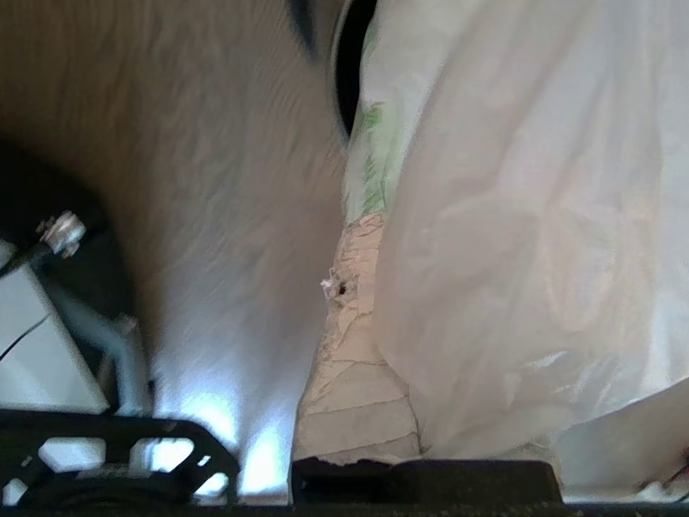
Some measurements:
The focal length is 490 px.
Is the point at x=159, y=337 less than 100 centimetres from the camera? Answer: Yes
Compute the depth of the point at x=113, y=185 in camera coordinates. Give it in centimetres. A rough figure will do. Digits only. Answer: 61
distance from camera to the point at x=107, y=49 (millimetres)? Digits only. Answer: 520
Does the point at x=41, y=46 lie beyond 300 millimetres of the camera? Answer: Yes
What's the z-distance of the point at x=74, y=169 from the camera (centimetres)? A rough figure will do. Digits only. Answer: 59
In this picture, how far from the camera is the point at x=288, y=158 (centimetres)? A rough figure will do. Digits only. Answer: 62
